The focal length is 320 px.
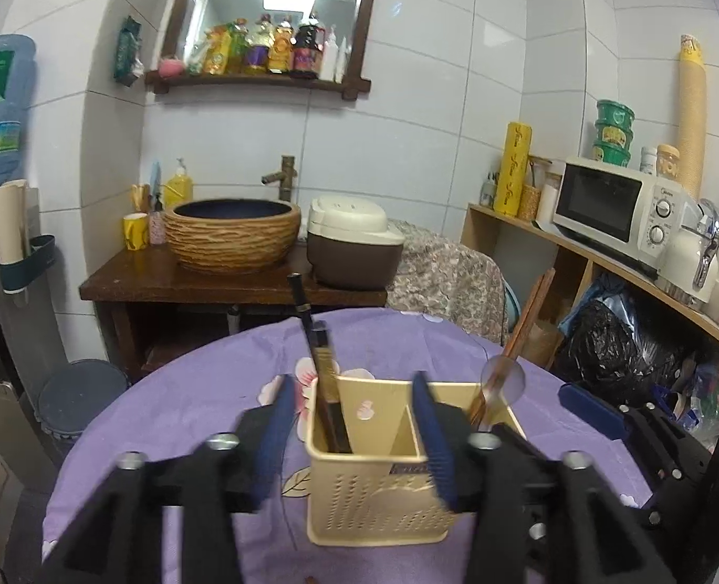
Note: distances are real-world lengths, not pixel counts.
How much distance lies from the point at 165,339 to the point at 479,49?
1604mm

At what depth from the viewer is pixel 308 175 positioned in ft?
3.493

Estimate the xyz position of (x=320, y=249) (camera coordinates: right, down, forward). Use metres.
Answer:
(-0.086, -0.094, 0.712)

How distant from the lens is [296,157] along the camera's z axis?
1.025 m

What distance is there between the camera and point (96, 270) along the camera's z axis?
0.661 m

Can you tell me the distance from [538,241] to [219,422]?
120.9 centimetres

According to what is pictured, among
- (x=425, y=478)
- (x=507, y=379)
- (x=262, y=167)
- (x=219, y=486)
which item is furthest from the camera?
(x=262, y=167)

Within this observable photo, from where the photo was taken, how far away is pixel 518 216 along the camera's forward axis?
107.9 cm

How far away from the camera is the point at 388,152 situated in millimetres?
1097

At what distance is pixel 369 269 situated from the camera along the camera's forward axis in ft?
2.401

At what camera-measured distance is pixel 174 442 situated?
28.7 centimetres

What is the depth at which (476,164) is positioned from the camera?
3.934 feet

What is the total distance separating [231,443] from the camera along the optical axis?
0.245 ft

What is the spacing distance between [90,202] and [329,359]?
828mm

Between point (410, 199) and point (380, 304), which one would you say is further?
point (410, 199)

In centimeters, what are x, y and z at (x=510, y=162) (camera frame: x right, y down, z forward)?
(55.2, -47.5, 101.6)

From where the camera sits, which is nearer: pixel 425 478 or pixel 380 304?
pixel 425 478

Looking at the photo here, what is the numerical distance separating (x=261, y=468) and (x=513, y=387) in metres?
0.195

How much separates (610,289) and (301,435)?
2.754 ft

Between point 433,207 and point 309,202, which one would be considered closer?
point 309,202

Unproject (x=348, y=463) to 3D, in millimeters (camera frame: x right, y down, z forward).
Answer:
(-5, 95, 161)

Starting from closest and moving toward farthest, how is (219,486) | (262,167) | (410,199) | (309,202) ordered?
(219,486)
(262,167)
(309,202)
(410,199)

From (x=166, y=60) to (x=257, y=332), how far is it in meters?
0.925
